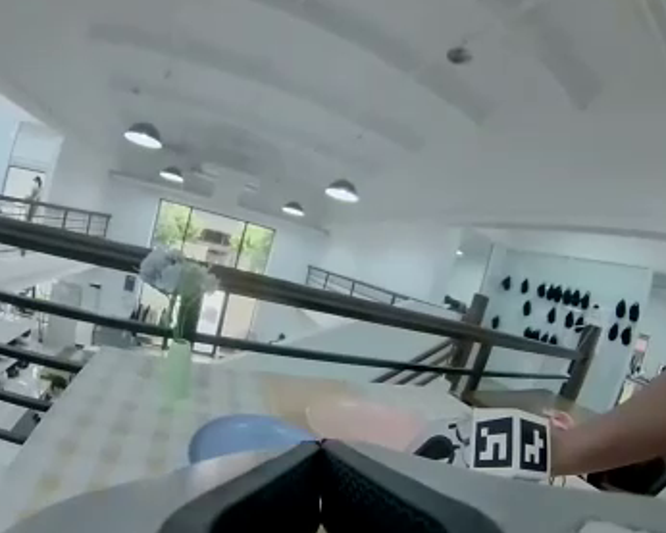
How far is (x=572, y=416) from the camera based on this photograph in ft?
3.747

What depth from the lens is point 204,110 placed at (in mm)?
4164

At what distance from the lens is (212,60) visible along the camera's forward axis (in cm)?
313.6

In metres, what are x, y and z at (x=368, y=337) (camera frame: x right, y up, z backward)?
(0.340, -0.672, -2.687)

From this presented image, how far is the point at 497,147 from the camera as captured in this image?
3.329 meters

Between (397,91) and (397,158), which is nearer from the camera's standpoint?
(397,91)

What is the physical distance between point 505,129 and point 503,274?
2.398 meters

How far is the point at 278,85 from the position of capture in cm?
352.7

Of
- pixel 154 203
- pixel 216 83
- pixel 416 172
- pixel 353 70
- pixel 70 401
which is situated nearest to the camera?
pixel 70 401

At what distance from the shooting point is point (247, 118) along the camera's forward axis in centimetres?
432.5

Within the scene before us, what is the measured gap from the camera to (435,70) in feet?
9.219

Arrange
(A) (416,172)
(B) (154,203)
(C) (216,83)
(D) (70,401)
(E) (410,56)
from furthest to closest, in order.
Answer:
1. (B) (154,203)
2. (A) (416,172)
3. (C) (216,83)
4. (E) (410,56)
5. (D) (70,401)

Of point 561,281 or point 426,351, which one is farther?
point 561,281

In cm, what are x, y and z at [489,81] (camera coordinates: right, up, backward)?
(168.4, 201.5, -270.6)

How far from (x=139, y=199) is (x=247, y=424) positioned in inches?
243.05

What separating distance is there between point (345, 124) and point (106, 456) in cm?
455.7

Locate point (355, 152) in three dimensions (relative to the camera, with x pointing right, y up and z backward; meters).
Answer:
(0.383, 1.955, -4.879)

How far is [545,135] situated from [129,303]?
801.7cm

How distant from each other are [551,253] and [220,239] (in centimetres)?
578.9

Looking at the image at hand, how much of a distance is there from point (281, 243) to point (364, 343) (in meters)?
3.562

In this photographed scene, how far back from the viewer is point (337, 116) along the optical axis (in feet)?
13.122

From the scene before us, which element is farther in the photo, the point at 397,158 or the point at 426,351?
the point at 397,158

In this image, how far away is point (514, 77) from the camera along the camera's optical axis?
2.512 m
